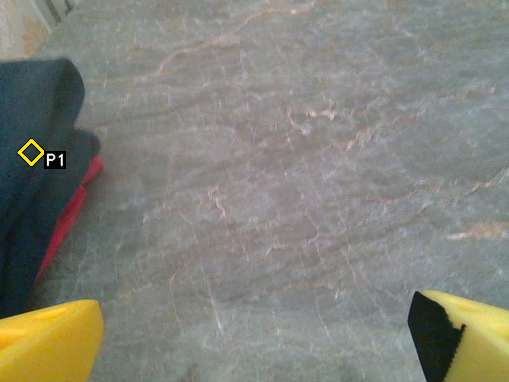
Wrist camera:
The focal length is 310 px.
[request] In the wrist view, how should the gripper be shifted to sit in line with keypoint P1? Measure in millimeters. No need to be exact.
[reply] Left by 105 millimetres / up by 25 millimetres.
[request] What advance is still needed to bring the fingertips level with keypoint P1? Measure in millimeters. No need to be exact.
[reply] 69 millimetres.
